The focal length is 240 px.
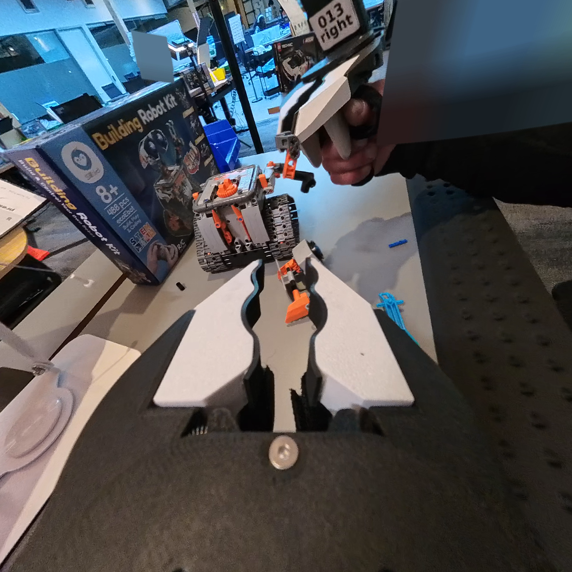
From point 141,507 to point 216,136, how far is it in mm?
843

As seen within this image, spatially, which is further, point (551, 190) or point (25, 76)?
point (25, 76)

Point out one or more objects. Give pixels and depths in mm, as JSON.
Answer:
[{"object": "grey desk", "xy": [356, 216], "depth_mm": 402}, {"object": "dark blue kit box", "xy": [124, 192], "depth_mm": 344}, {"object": "small blue pin", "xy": [397, 243], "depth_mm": 332}]

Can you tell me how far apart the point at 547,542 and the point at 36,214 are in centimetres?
531.7

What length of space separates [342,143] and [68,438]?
1.355 ft

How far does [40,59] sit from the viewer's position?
480.0 cm

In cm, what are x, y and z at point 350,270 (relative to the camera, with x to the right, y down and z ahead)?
(8.8, -2.0, 32.6)

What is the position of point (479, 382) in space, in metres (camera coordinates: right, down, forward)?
(0.153, 0.076, 0.190)

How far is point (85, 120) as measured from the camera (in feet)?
1.00

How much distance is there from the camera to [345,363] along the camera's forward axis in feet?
0.24

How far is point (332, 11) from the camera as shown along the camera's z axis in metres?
0.22

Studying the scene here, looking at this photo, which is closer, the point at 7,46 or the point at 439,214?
the point at 439,214

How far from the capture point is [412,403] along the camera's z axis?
6.2 centimetres

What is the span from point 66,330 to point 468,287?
57.4cm

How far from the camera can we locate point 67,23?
196.63 inches

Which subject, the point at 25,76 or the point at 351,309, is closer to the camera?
the point at 351,309

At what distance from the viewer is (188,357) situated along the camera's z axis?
74 mm

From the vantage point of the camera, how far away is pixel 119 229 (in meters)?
0.34
